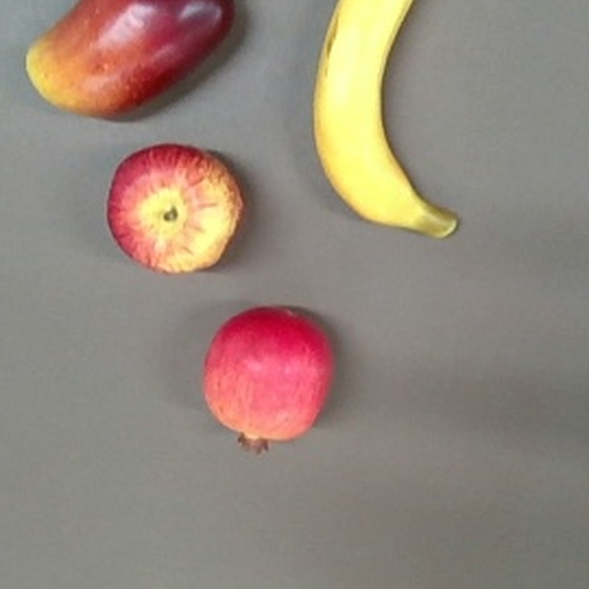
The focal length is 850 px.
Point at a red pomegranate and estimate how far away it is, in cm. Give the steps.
Position in the image: (271, 374)
Edges: (236, 436), (298, 313)
Apparent size = sqrt((298 - 236)^2 + (436 - 313)^2) = 138 px
Actual size: about 8.0 cm
Depth = focal length * actual size / apparent size = 850 * 8.0 / 138 = 49.3 cm
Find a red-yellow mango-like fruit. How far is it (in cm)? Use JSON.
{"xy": [134, 33], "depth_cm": 44.7}
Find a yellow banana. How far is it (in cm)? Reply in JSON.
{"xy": [369, 51], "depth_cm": 46.0}
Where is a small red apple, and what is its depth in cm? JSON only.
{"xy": [175, 208], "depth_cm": 46.0}
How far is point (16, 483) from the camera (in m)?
0.576
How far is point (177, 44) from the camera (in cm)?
45.3
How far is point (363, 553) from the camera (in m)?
0.573
